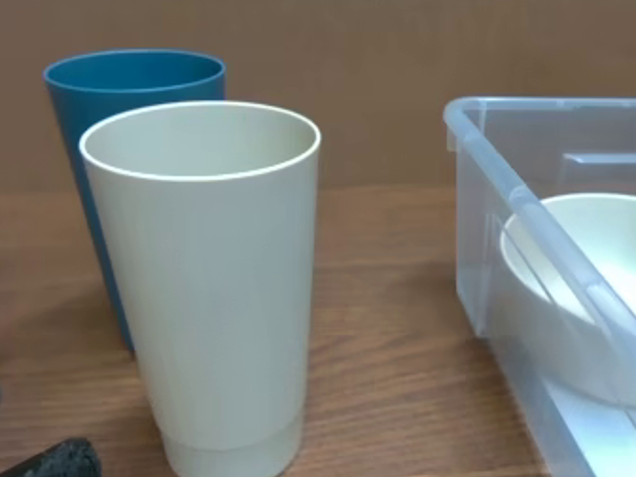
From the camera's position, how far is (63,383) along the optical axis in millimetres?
376

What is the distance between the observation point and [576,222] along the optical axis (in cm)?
40.2

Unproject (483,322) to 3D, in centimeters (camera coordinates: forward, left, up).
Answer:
(38.5, -10.7, -5.4)

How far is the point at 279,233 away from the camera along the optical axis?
23.4cm

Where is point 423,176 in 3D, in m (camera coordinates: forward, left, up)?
(0.622, -0.108, 0.063)

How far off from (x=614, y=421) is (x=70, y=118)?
11.10 inches

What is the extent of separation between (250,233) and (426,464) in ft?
0.533

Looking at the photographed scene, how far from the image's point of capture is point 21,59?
0.559 m

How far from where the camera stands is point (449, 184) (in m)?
0.623

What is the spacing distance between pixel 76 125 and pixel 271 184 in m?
0.144

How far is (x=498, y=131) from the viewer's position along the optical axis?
0.406m

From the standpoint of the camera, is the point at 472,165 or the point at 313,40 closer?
the point at 472,165

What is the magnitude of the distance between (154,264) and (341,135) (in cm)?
39.0

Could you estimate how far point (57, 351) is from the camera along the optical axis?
404mm

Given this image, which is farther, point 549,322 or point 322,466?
point 322,466

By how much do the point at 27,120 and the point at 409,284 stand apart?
37.2cm

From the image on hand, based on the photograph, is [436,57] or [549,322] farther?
[436,57]

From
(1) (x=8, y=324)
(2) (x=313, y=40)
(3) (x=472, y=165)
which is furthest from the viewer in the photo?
(2) (x=313, y=40)

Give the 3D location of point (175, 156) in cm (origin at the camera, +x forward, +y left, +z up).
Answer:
(28.7, 6.2, 3.7)

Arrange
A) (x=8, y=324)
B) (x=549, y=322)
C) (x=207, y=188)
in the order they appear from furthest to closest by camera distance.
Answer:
(x=8, y=324), (x=549, y=322), (x=207, y=188)

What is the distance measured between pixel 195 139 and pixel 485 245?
174 mm

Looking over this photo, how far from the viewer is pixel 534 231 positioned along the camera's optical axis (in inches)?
10.03

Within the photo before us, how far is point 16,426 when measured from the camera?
1.140 feet
